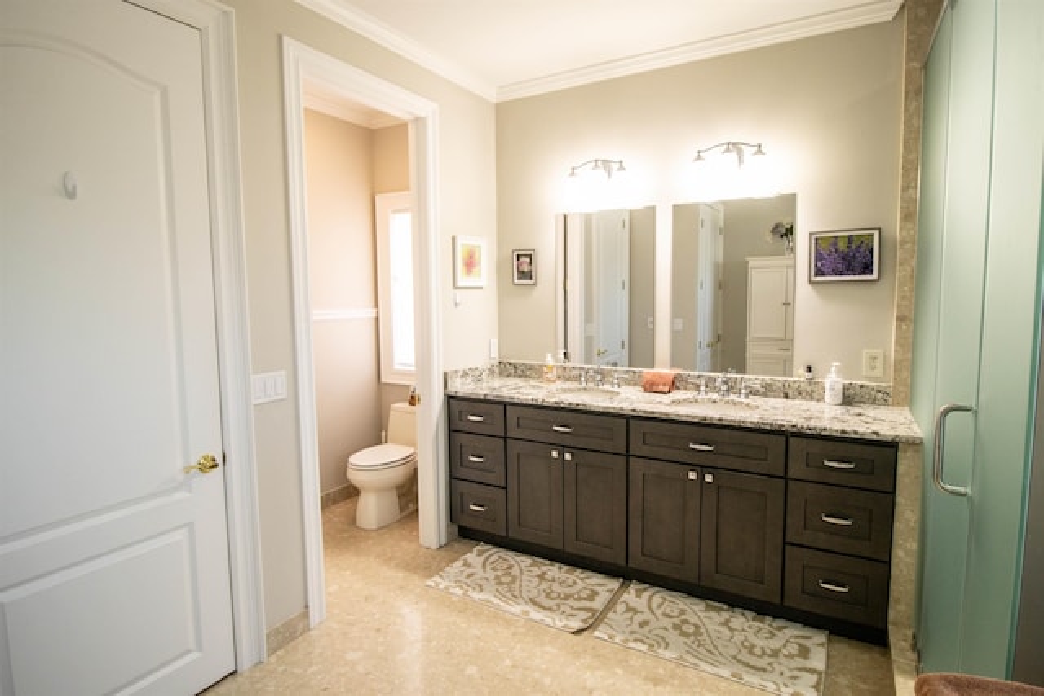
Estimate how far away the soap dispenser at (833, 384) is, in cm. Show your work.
Endpoints: (834, 361), (834, 406)
Real span ≈ 20.6 cm
Span in pixels = 406 - 361 = 45 px
Focal length ≈ 570 px
Distance = focal length * real span / span in pixels = 570 * 20.6 / 45 = 260.9 cm
